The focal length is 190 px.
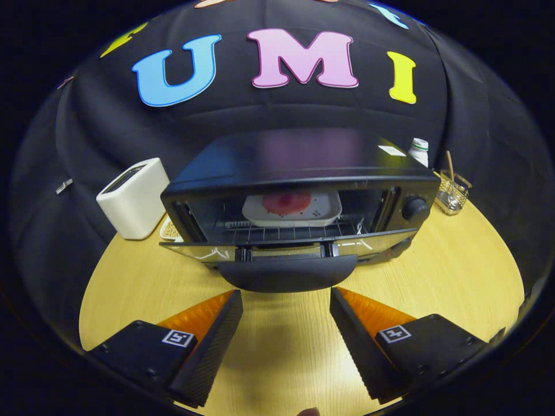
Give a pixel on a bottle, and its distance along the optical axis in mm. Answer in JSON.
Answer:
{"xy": [419, 152], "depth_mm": 305}

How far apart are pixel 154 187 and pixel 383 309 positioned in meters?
0.504

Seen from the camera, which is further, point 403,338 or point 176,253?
point 176,253

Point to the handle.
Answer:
[287,273]

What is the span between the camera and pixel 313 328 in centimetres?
20.4

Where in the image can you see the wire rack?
(293, 231)

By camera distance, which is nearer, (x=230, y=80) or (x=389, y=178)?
(x=389, y=178)

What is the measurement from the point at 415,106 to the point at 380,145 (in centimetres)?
67.3

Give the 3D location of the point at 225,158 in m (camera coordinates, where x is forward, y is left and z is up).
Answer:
(0.232, 0.068, 0.074)

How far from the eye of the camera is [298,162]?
7.86 inches

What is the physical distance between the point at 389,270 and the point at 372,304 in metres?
0.209

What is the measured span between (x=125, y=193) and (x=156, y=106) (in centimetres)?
42.8

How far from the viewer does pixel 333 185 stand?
0.166 metres

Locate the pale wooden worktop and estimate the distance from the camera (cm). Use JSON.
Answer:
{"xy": [432, 278], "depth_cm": 22.4}

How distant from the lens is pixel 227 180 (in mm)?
178

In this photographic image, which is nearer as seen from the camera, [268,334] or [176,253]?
[268,334]

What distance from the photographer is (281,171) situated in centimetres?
18.2

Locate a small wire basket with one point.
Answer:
(451, 193)

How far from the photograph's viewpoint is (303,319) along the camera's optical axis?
8.57 inches

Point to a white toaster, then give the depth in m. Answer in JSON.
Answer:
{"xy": [134, 197], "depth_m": 0.337}

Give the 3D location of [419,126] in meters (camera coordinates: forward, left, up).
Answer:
(0.604, -0.638, 0.444)

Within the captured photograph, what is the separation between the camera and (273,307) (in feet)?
0.779

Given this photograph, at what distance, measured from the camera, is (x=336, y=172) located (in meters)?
0.173
